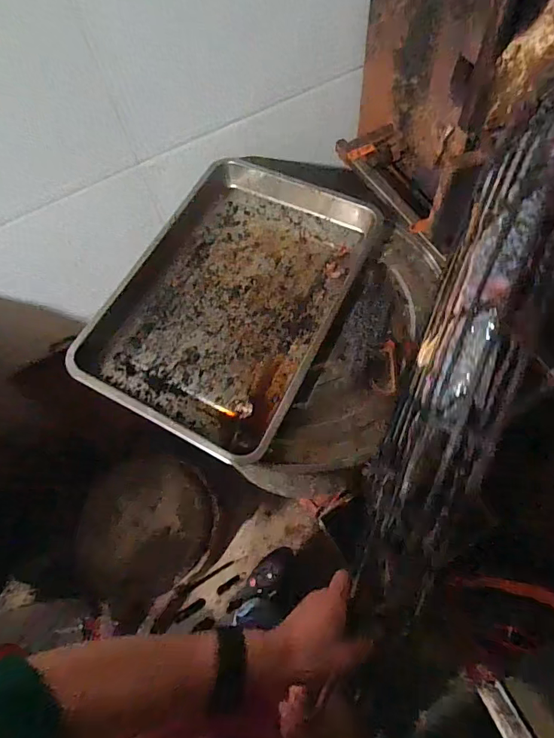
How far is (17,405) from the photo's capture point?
111.2 centimetres

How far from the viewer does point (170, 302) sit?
2.528 ft

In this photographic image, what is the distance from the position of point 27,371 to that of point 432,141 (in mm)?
1043

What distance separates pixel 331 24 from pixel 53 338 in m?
0.96

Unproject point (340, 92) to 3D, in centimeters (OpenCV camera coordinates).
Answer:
(13.5, -59.0, 94.0)

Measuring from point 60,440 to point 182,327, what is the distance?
0.71m

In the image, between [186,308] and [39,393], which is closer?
[186,308]

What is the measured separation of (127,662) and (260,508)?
994 mm

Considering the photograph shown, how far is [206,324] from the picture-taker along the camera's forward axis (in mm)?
752

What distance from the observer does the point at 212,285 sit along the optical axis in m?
0.78

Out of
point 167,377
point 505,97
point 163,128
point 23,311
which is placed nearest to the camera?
point 505,97

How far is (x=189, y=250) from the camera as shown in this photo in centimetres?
80.9

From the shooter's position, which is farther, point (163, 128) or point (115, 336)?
point (163, 128)

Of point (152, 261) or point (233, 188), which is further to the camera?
point (233, 188)

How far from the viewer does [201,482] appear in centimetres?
116.8

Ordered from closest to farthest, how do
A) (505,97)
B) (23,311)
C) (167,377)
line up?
(505,97) → (167,377) → (23,311)

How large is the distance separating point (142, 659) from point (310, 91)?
1.02 m

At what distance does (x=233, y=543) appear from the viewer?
1299mm

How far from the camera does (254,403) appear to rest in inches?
27.24

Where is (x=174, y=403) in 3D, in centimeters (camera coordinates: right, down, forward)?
(-16.1, 5.4, 69.7)

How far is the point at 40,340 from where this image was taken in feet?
3.70

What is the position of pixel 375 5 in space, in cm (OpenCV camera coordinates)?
(16.4, -60.5, 73.4)

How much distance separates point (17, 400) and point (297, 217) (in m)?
0.83
